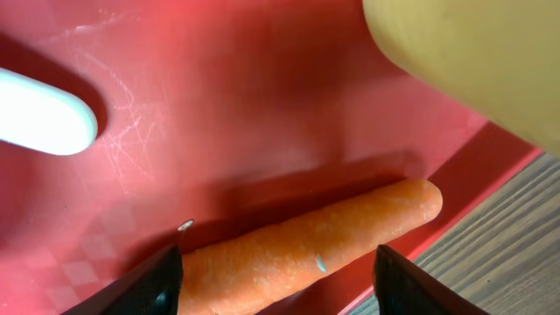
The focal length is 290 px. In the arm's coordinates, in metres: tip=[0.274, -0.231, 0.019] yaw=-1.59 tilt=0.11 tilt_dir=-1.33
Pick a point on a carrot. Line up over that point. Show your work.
Carrot: pixel (305, 249)
Going straight down, the gripper lands at: (276, 247)
Offset right in the picture ≈ 0.010 m
Offset up in the picture ≈ -0.001 m
Picture right, in the arm's axes = (cos(yaw), sin(yaw)) = (cos(-1.59), sin(-1.59)) = (-0.019, -1.000)
Picture up, in the arm's axes = (-sin(yaw), cos(yaw)) = (1.000, -0.019)
Move = offset right × picture right + offset up × picture up = 0.010 × (-0.019, -1.000) + (-0.001) × (1.000, -0.019) = (-0.001, -0.010) m
Target = tip + move = (0.274, -0.231) + (-0.001, -0.010) = (0.273, -0.241) m
Distance to move = √((-0.001)² + (-0.010)²) = 0.010 m
Lined up already (within 0.02 m)? 0.010 < 0.02, so yes
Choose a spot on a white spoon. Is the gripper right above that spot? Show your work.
White spoon: pixel (44, 114)
Going straight down, the gripper lands at: (276, 247)
Offset right in the picture ≈ -0.067 m
Offset up in the picture ≈ 0.047 m
Picture right, in the arm's axes = (cos(yaw), sin(yaw)) = (cos(-1.59), sin(-1.59)) = (-0.019, -1.000)
Picture up, in the arm's axes = (-sin(yaw), cos(yaw)) = (1.000, -0.019)
Move = offset right × picture right + offset up × picture up = -0.067 × (-0.019, -1.000) + 0.047 × (1.000, -0.019) = (0.048, 0.066) m
Target = tip + move = (0.274, -0.231) + (0.048, 0.066) = (0.322, -0.165) m
Distance to move = √(0.048² + 0.066²) = 0.082 m
Lined up (within 0.02 m)? 0.082 ≥ 0.02, so no
